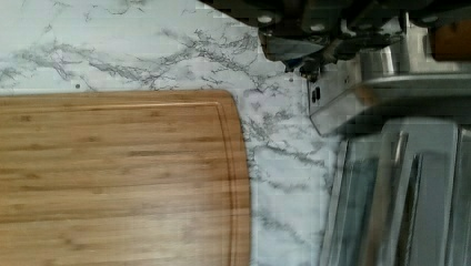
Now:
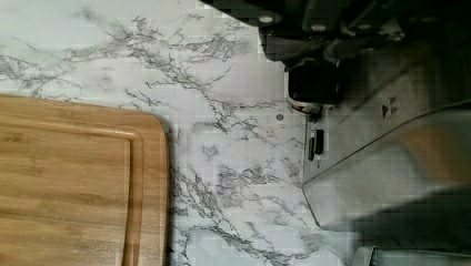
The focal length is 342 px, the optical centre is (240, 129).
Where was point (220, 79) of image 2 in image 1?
[253, 62]
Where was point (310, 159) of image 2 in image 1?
[313, 101]
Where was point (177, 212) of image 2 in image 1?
[246, 140]
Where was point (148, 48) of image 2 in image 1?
[208, 49]
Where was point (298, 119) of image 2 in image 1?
[302, 79]
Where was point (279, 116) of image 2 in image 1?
[290, 79]
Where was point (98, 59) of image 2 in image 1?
[181, 60]
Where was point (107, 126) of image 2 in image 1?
[201, 100]
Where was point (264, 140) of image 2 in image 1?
[284, 94]
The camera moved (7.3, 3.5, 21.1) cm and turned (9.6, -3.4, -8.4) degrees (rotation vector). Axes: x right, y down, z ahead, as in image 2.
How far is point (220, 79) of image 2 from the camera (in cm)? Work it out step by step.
Match in image 1: (253, 62)
Lens distortion: small
Without the rotation = (253, 62) rotated by (-9.6, 3.4, 8.4) degrees = (278, 124)
Shift in x = 278 - 220 = 58 px
Pixels from centre = 278 - 240 = 38 px
Depth = (focal length * move right - pixels from centre * move ahead) / shift = (342 * 7.3 - 38 * 21.1) / 58 = (2496.6 - 801.8) / 58 = 1694.8 / 58 = 29.2 cm
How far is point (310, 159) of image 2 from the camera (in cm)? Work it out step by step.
Match in image 1: (313, 101)
Lens distortion: small
Without the rotation = (313, 101) rotated by (-9.6, 3.4, 8.4) degrees = (334, 171)
Shift in x = 334 - 310 = 24 px
Pixels from centre = 334 - 240 = 94 px
Depth = (focal length * move right - pixels from centre * move ahead) / shift = (342 * 7.3 - 94 * 21.1) / 24 = (2496.6 - 1983.4) / 24 = 513.2 / 24 = 21.4 cm
